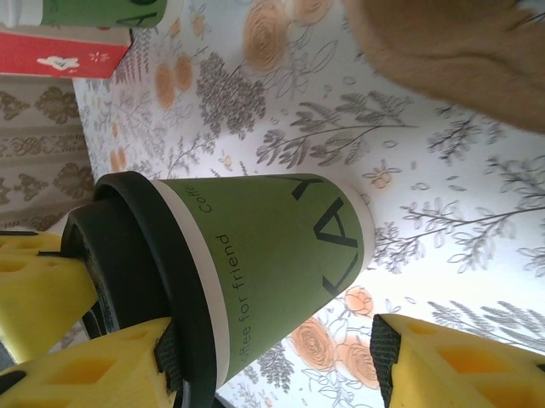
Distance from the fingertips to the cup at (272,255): 1.0 in.
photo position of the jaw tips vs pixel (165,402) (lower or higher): Higher.
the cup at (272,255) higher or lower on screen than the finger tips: Higher.
